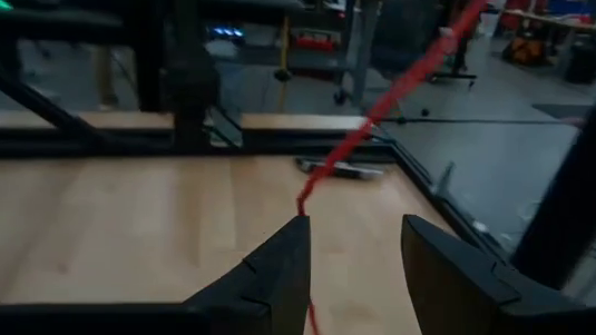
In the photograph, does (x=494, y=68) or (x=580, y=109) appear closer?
(x=580, y=109)

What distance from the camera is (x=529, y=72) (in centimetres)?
507.5

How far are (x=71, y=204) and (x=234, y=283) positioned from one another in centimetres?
50.3

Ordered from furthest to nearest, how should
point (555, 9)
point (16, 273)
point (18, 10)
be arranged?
1. point (555, 9)
2. point (18, 10)
3. point (16, 273)

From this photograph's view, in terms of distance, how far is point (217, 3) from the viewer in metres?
0.949

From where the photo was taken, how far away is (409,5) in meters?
2.862

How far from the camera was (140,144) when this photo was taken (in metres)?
0.601

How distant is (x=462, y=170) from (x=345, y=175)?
205.9 cm

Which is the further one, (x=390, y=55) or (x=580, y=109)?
(x=580, y=109)

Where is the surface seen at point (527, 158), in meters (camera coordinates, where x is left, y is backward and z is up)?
(-1.754, -2.641, 0.068)

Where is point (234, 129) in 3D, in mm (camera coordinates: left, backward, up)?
(111, -651, 67)

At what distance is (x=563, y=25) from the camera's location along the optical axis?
4.284 m

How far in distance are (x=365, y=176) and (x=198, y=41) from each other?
0.331m

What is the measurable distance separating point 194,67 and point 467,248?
52.6 cm

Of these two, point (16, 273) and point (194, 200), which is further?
point (194, 200)

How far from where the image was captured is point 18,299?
1.162 feet

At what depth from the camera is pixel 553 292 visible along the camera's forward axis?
5.8cm

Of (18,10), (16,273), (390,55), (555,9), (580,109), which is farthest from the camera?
(555,9)

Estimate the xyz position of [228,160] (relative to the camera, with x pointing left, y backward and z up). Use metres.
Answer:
(0.114, -0.616, 0.011)

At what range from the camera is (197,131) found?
60.4 centimetres

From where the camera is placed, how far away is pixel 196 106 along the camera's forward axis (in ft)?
1.922

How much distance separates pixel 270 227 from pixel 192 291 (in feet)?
0.429

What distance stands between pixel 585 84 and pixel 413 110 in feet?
10.982
